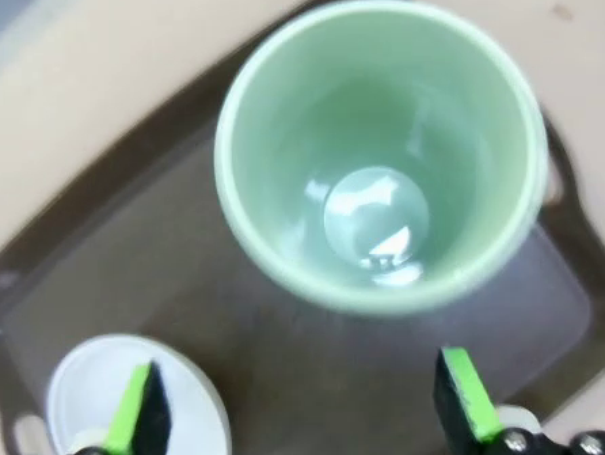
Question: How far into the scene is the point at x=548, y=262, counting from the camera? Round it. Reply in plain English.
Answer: The distance from the camera to the point at x=548, y=262 is 27 centimetres.

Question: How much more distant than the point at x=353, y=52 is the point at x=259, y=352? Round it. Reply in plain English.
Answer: The point at x=259, y=352 sits deeper in the scene than the point at x=353, y=52, by 14 centimetres.

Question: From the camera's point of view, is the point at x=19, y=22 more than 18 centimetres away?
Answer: yes

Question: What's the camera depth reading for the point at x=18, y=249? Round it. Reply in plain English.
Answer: Seen from the camera, the point at x=18, y=249 lies at a depth of 31 centimetres.

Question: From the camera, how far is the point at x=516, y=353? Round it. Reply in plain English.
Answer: Relative to the camera, the point at x=516, y=353 sits at a depth of 27 centimetres.

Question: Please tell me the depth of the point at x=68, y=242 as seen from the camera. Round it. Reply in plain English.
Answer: The estimated depth of the point at x=68, y=242 from the camera is 32 centimetres.

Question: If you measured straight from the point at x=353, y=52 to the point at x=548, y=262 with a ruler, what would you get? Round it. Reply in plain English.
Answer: Measured point to point, the point at x=353, y=52 and the point at x=548, y=262 are 19 centimetres apart.

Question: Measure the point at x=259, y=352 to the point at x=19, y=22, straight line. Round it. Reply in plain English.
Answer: The straight-line distance between the point at x=259, y=352 and the point at x=19, y=22 is 34 centimetres.

